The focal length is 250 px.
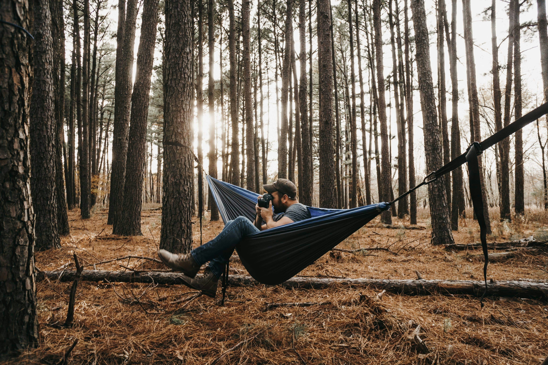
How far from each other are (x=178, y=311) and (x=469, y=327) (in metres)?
1.77

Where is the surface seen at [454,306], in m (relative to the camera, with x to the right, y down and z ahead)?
(1.23, 0.85, 1.72)

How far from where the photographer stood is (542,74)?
15.1 ft

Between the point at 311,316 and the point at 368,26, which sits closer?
the point at 311,316

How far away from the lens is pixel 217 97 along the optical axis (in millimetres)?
11211

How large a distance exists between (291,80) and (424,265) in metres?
7.75

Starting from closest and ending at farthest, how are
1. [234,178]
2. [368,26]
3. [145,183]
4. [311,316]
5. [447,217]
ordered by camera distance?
1. [311,316]
2. [447,217]
3. [234,178]
4. [368,26]
5. [145,183]

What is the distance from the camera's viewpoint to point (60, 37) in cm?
538

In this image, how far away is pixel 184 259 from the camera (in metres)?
1.59

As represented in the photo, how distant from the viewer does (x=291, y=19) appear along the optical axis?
275 inches

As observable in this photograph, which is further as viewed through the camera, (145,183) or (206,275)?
(145,183)

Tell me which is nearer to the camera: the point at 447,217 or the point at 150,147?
the point at 447,217

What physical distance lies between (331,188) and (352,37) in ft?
19.6

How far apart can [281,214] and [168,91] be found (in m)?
1.66

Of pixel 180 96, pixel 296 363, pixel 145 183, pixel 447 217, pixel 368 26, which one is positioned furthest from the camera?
pixel 145 183

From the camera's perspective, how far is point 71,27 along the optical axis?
7629 millimetres

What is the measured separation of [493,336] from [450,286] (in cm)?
55

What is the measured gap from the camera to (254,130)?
8.59 m

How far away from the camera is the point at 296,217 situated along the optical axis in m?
1.97

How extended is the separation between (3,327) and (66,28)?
9697 mm

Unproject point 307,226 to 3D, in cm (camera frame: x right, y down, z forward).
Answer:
(22, 28, 163)

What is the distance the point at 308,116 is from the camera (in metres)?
7.32

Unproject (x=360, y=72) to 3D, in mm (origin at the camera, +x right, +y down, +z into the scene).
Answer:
(3085, -3939, 9008)
